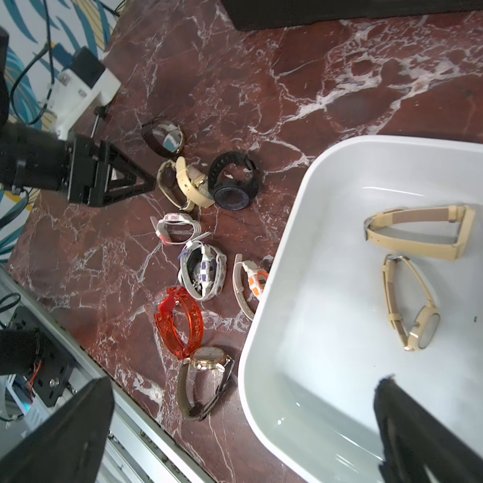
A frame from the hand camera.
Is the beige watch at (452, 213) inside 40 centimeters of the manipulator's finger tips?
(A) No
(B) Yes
(B) Yes
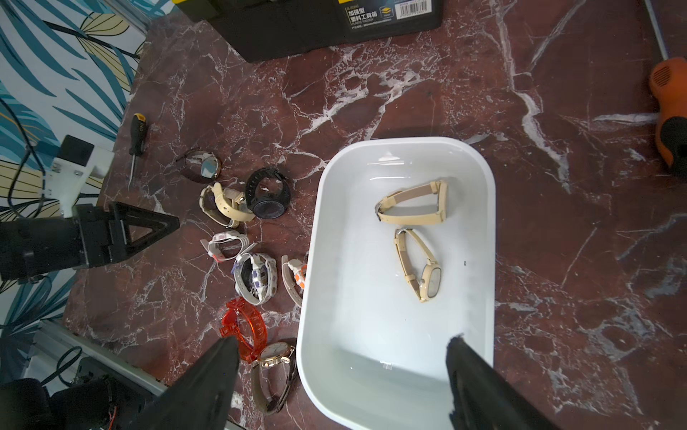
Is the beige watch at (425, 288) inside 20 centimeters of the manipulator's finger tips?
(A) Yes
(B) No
(A) Yes
